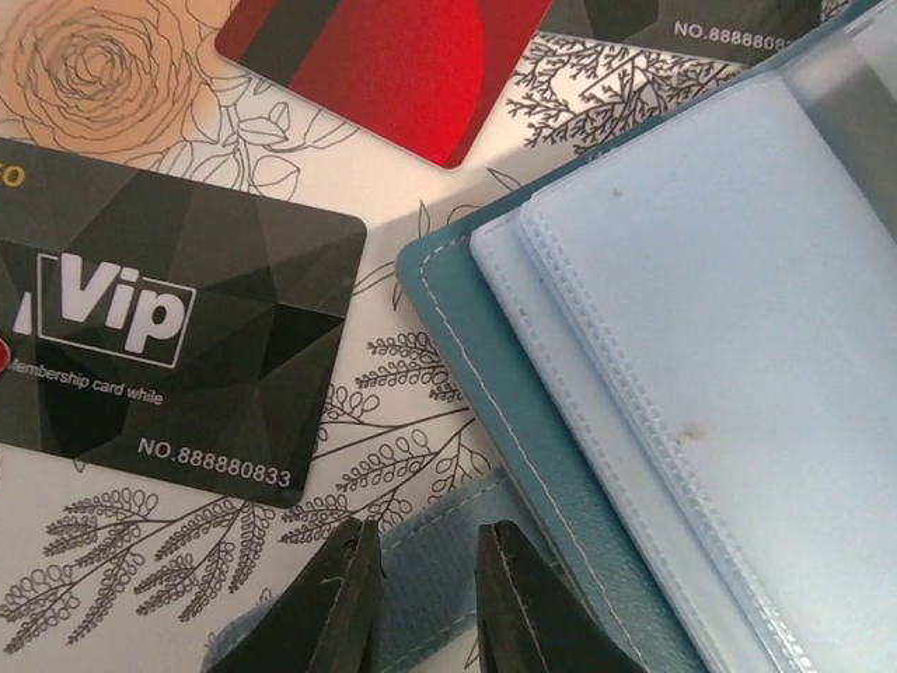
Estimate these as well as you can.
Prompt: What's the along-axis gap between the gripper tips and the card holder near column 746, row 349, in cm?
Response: Around 1.5cm forward.

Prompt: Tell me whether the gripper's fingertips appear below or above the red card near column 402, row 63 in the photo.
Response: The gripper's fingertips appear below the red card near column 402, row 63 in the photo.

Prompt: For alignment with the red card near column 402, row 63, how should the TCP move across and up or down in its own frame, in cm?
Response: You'd move 0.6cm left and 6.9cm up.

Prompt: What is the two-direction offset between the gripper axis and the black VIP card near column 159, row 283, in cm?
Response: You'd move 5.0cm left and 3.3cm up.

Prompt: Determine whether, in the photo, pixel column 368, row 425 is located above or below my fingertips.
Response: Pixel column 368, row 425 appears above the fingertips in the photo.

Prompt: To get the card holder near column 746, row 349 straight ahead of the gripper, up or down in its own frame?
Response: Move up.

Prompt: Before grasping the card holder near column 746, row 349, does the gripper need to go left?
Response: no

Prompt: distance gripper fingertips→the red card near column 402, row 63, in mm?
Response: Roughly 90mm.

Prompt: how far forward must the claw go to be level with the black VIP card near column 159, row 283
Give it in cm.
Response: Approximately 3.1cm.

